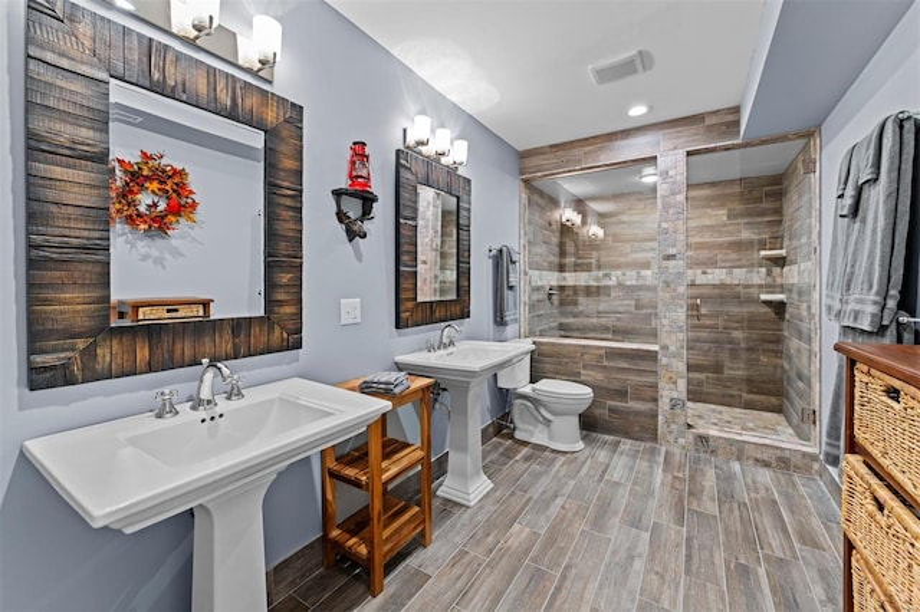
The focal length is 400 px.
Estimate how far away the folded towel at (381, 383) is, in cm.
173.2
